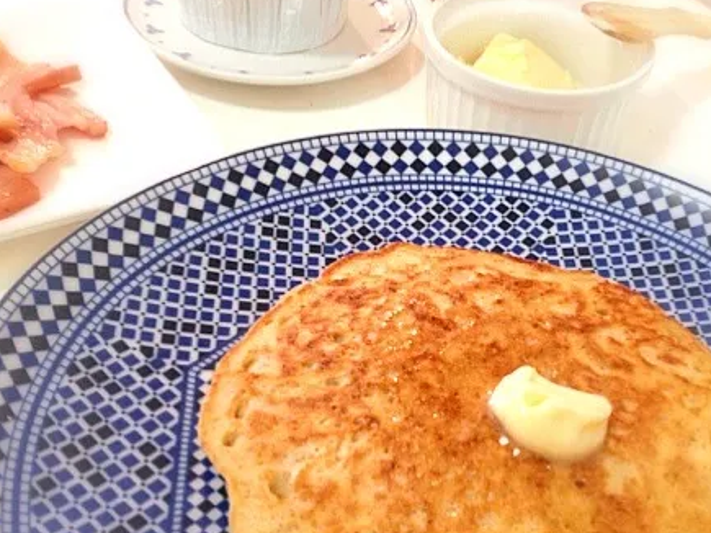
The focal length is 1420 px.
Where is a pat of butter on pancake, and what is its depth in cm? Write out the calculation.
Location: (550, 416)
Edges: (492, 391), (603, 438)
Span in the image = √((603 - 492)² + (438 - 391)²) = 121 px
Real span ≈ 3.2 cm
Depth = focal length × real span / span in the image = 1420 × 3.2 / 121 = 37.6 cm
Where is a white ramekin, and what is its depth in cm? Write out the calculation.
Location: (525, 103)
Edges: (424, 36), (631, 94)
Span in the image = √((631 - 424)² + (94 - 36)²) = 215 px
Real span ≈ 7.8 cm
Depth = focal length × real span / span in the image = 1420 × 7.8 / 215 = 51.5 cm
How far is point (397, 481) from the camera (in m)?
0.38
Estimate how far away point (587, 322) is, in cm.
41.8
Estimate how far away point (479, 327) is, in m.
0.41
